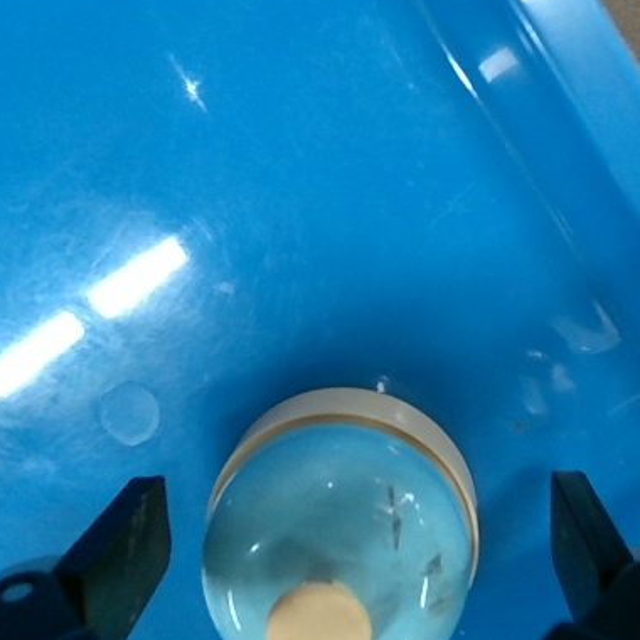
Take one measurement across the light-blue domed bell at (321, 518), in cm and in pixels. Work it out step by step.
Physical span ≈ 5.9 cm
Edge pixels: (208, 518), (477, 518)
Span in pixels = 477 - 208 = 269 px
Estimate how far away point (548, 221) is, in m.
0.151
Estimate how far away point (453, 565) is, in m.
0.136
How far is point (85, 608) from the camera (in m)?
0.111
